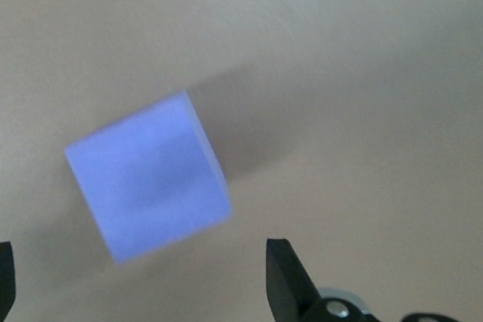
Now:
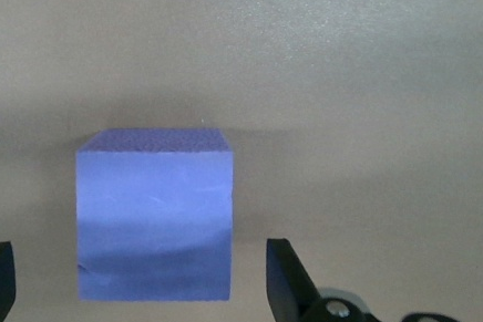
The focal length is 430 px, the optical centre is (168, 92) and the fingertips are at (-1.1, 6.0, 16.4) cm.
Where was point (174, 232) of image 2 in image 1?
[165, 178]
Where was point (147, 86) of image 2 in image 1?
[114, 81]
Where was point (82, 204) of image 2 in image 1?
[85, 187]
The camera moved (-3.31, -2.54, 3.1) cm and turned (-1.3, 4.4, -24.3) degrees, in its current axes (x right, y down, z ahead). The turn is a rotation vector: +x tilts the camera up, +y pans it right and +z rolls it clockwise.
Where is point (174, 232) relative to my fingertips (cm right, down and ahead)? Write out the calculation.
In image 1: (165, 178)
Lens distortion: small
Without the rotation = (165, 178) rotated by (1.3, -4.4, 24.3) degrees = (100, 153)
Disparity in y = 153 - 232 = -79 px
Pixels from centre = 153 - 92 = 61 px
Depth = (focal length × move down - pixels from centre × move ahead) / disparity = (430 × (-2.54) - 61 × 3.1) / (-79) = (-1092.2 - 189.1) / (-79) = -1281.3 / (-79) = 16.2 cm
Right of the camera = (x - centre x) × depth / focal length = (174 - 168) × 16.2 / 430 = 0.2 cm
Down from the camera = (y - centre y) × depth / focal length = (232 - 92) × 16.2 / 430 = 5.3 cm
From the fingertips = (right, down, depth) - fingertips = (0.2, 5.3, 16.2) - (-1.1, 6.0, 16.4) = (1.3, -0.7, -0.2) cm
Between the fingers? yes
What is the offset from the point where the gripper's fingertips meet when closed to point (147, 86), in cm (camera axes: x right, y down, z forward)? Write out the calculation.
In image 1: (114, 81)
Lens distortion: small
Without the rotation = (114, 81) rotated by (1.3, -4.4, 24.3) degrees = (93, 43)
Disparity in x = 93 - 147 = -54 px
Pixels from centre = 93 - 168 = -75 px
Depth = (focal length × move right - pixels from centre × move ahead) / disparity = (430 × (-3.31) - (-75) × 3.1) / (-54) = (-1423.3 - (-232.5)) / (-54) = -1190.8 / (-54) = 22.1 cm
Right of the camera = (x - centre x) × depth / focal length = (147 - 168) × 22.1 / 430 = -1.1 cm
Down from the camera = (y - centre y) × depth / focal length = (86 - 92) × 22.1 / 430 = -0.3 cm
From the fingertips = (right, down, depth) - fingertips = (-1.1, -0.3, 22.1) - (-1.1, 6.0, 16.4) = (0.0, -6.3, 5.7) cm
Between the fingers? no
